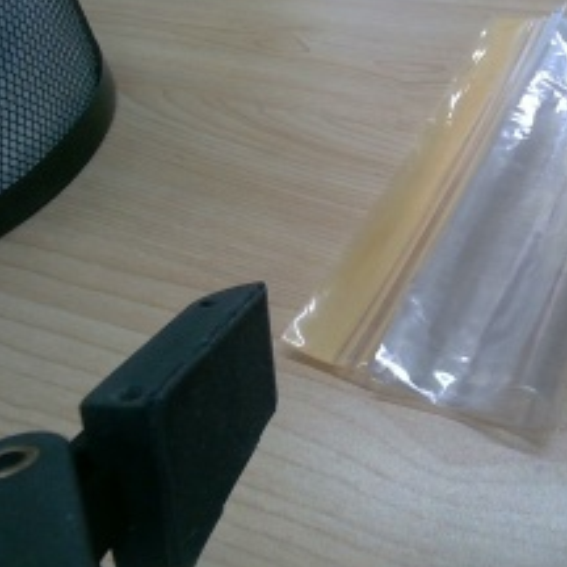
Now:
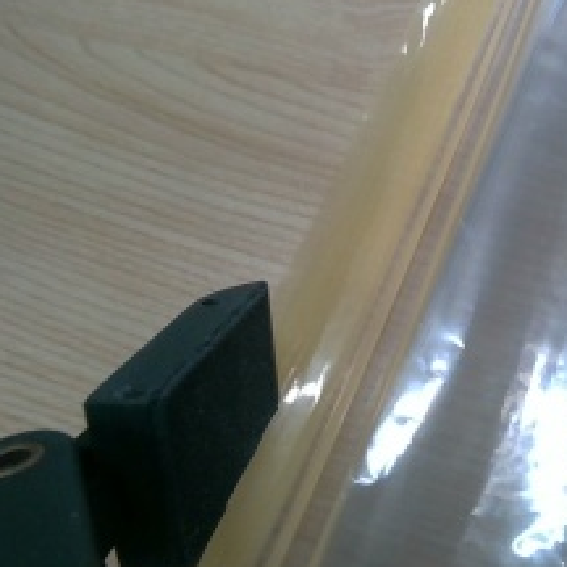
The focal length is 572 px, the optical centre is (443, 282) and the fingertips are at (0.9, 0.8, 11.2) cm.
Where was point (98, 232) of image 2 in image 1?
[269, 195]
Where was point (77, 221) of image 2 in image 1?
[258, 190]
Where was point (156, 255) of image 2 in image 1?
[301, 206]
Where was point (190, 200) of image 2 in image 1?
[319, 182]
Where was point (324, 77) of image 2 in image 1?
[392, 125]
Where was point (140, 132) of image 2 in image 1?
[291, 150]
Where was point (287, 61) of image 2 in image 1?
[372, 118]
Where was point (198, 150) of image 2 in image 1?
[323, 159]
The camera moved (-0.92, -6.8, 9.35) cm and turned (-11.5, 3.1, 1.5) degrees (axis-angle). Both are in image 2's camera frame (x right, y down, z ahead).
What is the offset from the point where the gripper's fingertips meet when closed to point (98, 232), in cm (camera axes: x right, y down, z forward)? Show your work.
Match in image 1: (269, 195)
Lens distortion: small
Without the rotation = (269, 195) rotated by (11.5, -3.1, -1.5) degrees = (220, 75)
Parallax in y = 75 - 232 = -157 px
Pixels from centre = 75 - 282 = -207 px
Depth = (focal length * move down - pixels from centre * move ahead) / parallax = (572 * (-6.8) - (-207) * 9.35) / (-157) = (-3889.6 - (-1935.45)) / (-157) = -1954.15 / (-157) = 12.4 cm
Right of the camera = (x - centre x) * depth / focal length = (98 - 443) * 12.4 / 572 = -7.5 cm
Down from the camera = (y - centre y) * depth / focal length = (232 - 282) * 12.4 / 572 = -1.1 cm
From the fingertips = (right, down, depth) - fingertips = (-7.5, -1.1, 12.4) - (0.9, 0.8, 11.2) = (-8.4, -1.9, 1.2) cm
Would closing now pinch that exact spot? no
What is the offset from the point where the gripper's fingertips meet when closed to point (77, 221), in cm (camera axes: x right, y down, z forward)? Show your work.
Match in image 1: (258, 190)
Lens distortion: small
Without the rotation = (258, 190) rotated by (11.5, -3.1, -1.5) degrees = (208, 69)
Parallax in y = 69 - 221 = -152 px
Pixels from centre = 69 - 282 = -213 px
Depth = (focal length * move down - pixels from centre * move ahead) / parallax = (572 * (-6.8) - (-213) * 9.35) / (-152) = (-3889.6 - (-1991.55)) / (-152) = -1898.05 / (-152) = 12.5 cm
Right of the camera = (x - centre x) * depth / focal length = (77 - 443) * 12.5 / 572 = -8.0 cm
Down from the camera = (y - centre y) * depth / focal length = (221 - 282) * 12.5 / 572 = -1.3 cm
From the fingertips = (right, down, depth) - fingertips = (-8.0, -1.3, 12.5) - (0.9, 0.8, 11.2) = (-8.9, -2.1, 1.3) cm
Would closing now pinch that exact spot? no
